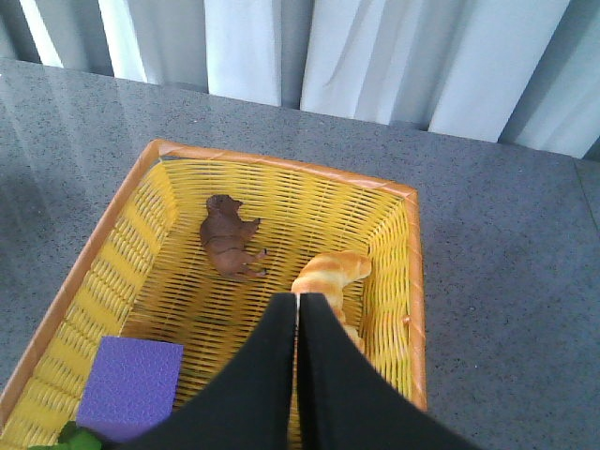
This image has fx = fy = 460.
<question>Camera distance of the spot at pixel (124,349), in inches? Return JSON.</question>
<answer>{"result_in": 13.4}</answer>
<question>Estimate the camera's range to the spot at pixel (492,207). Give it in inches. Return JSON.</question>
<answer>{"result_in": 22.3}</answer>
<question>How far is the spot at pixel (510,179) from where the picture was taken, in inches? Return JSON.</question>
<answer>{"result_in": 23.7}</answer>
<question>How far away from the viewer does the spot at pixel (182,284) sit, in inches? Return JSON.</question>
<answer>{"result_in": 17.6}</answer>
